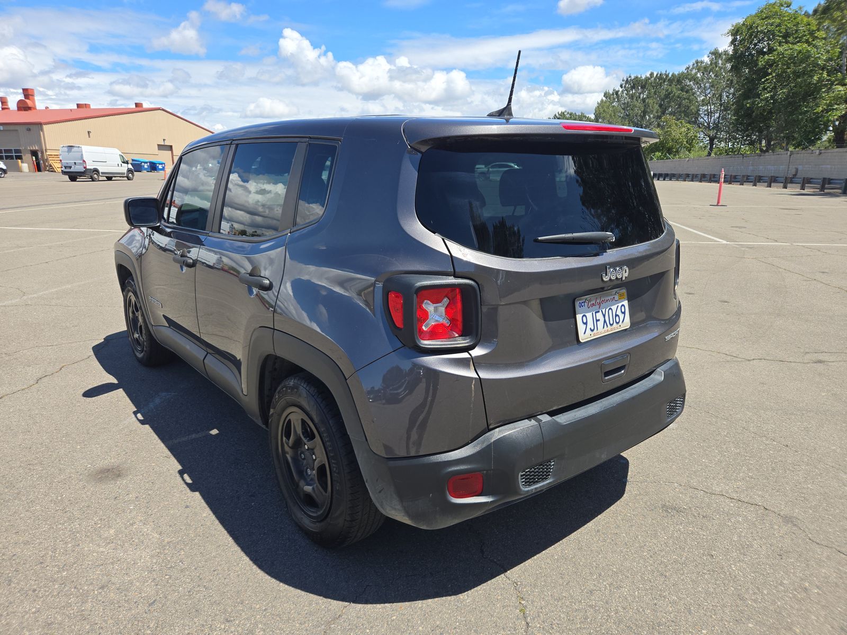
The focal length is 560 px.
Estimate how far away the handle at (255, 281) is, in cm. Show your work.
Edges: (239, 276), (272, 287)
Real span ≈ 13.4 cm
Span in pixels = √((272 − 239)² + (287 − 276)²) = 35 px
Distance = focal length × real span / span in pixels = 560 × 13.4 / 35 = 214.4 cm
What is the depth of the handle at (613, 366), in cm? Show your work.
Edges: (601, 371), (629, 361)
Real span ≈ 10.4 cm
Span in pixels = √((629 − 601)² + (371 − 361)²) = 30 px
Distance = focal length × real span / span in pixels = 560 × 10.4 / 30 = 194.1 cm
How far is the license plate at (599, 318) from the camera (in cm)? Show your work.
Edges: (576, 321), (629, 309)
Real span ≈ 19.1 cm
Span in pixels = √((629 − 576)² + (321 − 309)²) = 54 px
Distance = focal length × real span / span in pixels = 560 × 19.1 / 54 = 198.1 cm
